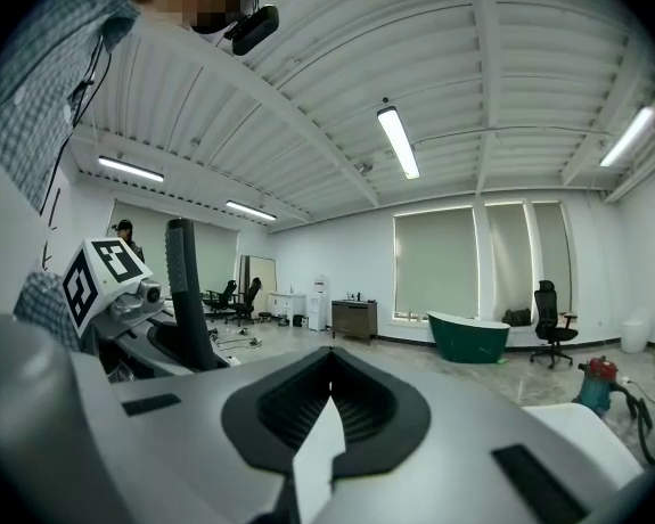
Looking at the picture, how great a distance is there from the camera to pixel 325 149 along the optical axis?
1.903 metres

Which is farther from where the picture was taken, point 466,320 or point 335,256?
point 335,256

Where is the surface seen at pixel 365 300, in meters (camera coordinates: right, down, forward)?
(0.796, 0.812, 3.521)

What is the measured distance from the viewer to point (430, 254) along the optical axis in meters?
2.977

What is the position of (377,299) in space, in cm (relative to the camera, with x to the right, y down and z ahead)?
(102.7, 76.4, 338.0)

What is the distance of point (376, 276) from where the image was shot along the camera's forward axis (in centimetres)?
346.3

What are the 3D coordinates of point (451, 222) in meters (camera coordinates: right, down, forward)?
(2.376, -0.752, 2.785)

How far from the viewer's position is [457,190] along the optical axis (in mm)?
2458

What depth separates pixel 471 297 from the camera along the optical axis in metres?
2.460

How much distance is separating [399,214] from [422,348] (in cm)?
264.2

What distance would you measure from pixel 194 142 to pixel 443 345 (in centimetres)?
464.7

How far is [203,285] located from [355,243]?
13.734 feet

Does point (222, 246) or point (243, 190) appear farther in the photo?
point (222, 246)

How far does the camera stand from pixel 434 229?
296.7 centimetres

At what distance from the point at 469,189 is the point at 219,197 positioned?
5203 millimetres

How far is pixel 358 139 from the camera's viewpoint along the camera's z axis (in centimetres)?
191.0

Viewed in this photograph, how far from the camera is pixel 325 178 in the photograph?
284.0 cm

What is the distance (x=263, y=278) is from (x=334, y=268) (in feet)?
7.484

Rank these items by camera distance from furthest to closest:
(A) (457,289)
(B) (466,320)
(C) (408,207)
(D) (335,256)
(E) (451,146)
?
1. (D) (335,256)
2. (C) (408,207)
3. (A) (457,289)
4. (B) (466,320)
5. (E) (451,146)

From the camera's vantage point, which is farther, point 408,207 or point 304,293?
point 304,293

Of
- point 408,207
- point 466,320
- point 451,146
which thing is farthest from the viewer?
point 408,207

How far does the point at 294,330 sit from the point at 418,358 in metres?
2.548

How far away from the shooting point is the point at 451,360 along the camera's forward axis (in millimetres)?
1966
